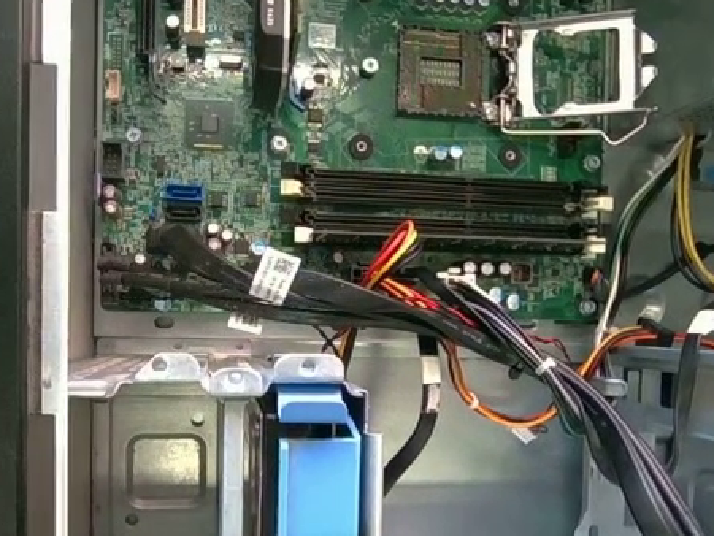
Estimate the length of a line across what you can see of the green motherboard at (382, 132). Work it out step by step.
Real span ≈ 23.5 cm
Edges: (100, 127), (591, 137)
Span in the image = √((591 − 100)² + (137 − 127)²) = 491 px
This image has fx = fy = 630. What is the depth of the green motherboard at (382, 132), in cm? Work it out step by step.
Depth = focal length × real span / span in the image = 630 × 23.5 / 491 = 30.2 cm
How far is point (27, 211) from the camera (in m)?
0.133
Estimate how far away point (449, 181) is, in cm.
29.8
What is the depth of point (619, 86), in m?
0.292
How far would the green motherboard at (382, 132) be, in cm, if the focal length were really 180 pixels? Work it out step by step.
Depth = focal length × real span / span in the image = 180 × 23.5 / 491 = 8.6 cm
